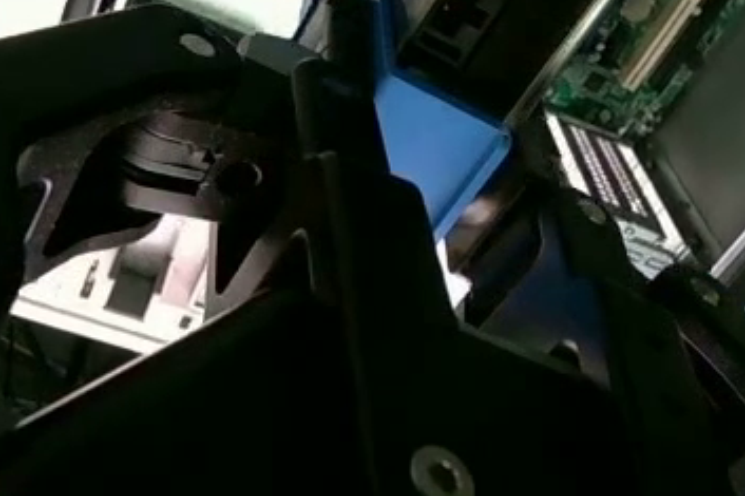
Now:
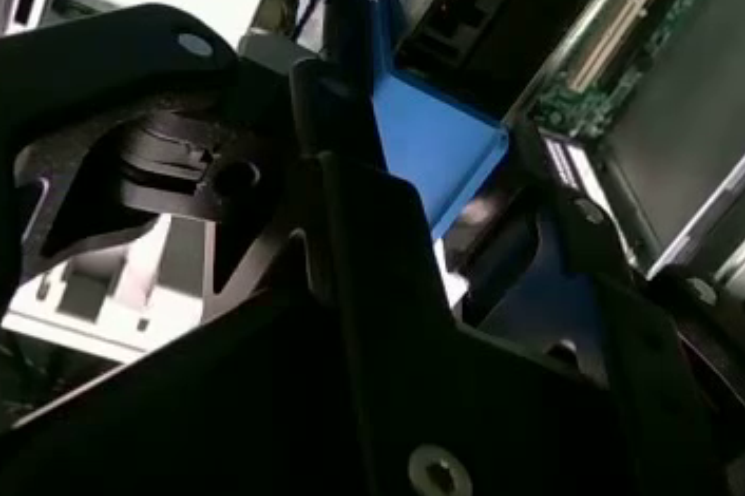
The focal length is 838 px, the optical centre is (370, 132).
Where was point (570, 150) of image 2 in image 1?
[620, 148]
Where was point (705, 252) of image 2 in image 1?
out of view
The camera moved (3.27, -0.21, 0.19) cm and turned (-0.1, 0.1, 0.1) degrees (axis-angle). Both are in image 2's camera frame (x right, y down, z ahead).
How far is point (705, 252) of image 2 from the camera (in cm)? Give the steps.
Same point in image 1: out of view, so can't triangulate
Depth by eye ≈ 40.9 cm
